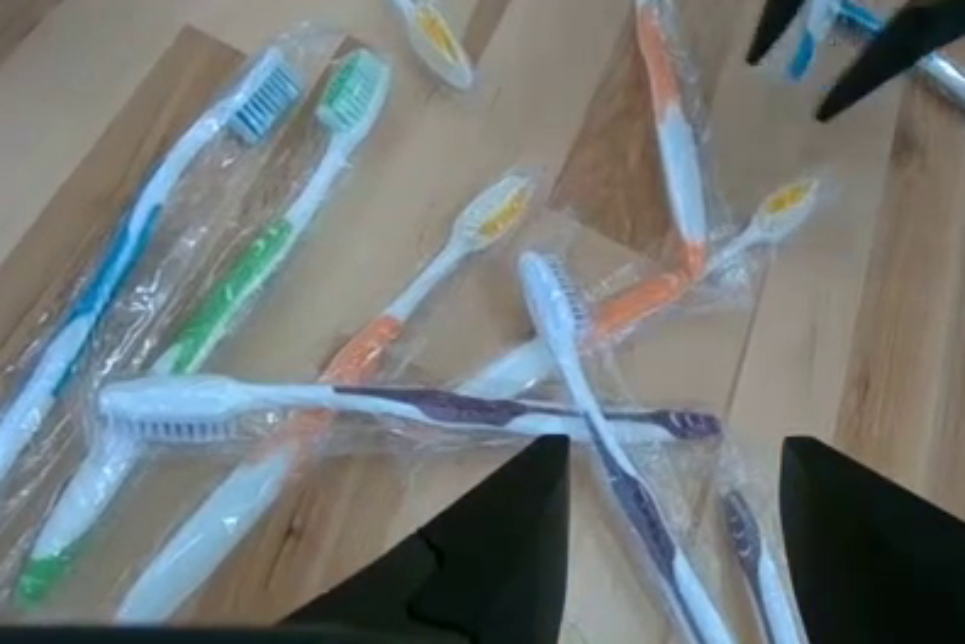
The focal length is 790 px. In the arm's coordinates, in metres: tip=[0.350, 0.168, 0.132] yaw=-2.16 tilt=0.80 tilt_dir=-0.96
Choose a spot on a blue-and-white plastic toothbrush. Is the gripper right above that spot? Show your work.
Blue-and-white plastic toothbrush: at (252, 108)
Going straight down, the gripper lands at: (466, 560)
Offset right in the image ≈ -0.079 m
Offset up in the image ≈ 0.131 m
Image right, in the arm's axes = (cos(yaw), sin(yaw)) = (cos(-2.16), sin(-2.16)) = (-0.556, -0.831)
Image up, in the arm's axes = (-sin(yaw), cos(yaw)) = (0.831, -0.556)
Move = offset right × image right + offset up × image up = -0.079 × (-0.556, -0.831) + 0.131 × (0.831, -0.556) = (0.153, -0.007) m
Target = tip + move = (0.350, 0.168) + (0.153, -0.007) = (0.503, 0.161) m
Distance to move = √(0.153² + (-0.007)²) = 0.153 m
Lined up (within 0.02 m)? 0.153 ≥ 0.02, so no
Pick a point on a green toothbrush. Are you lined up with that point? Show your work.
Green toothbrush: at (349, 106)
Going straight down, the gripper lands at: (466, 560)
Offset right in the image ≈ -0.050 m
Offset up in the image ≈ 0.138 m
Image right, in the arm's axes = (cos(yaw), sin(yaw)) = (cos(-2.16), sin(-2.16)) = (-0.556, -0.831)
Image up, in the arm's axes = (-sin(yaw), cos(yaw)) = (0.831, -0.556)
Move = offset right × image right + offset up × image up = -0.050 × (-0.556, -0.831) + 0.138 × (0.831, -0.556) = (0.142, -0.035) m
Target = tip + move = (0.350, 0.168) + (0.142, -0.035) = (0.492, 0.133) m
Distance to move = √(0.142² + (-0.035)²) = 0.146 m
Lined up (within 0.02 m)? 0.146 ≥ 0.02, so no
